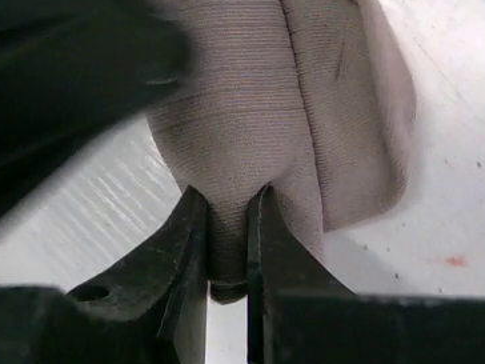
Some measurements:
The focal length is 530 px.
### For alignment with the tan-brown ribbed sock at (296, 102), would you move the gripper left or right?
right

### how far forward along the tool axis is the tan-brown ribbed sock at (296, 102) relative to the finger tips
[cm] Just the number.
1.7

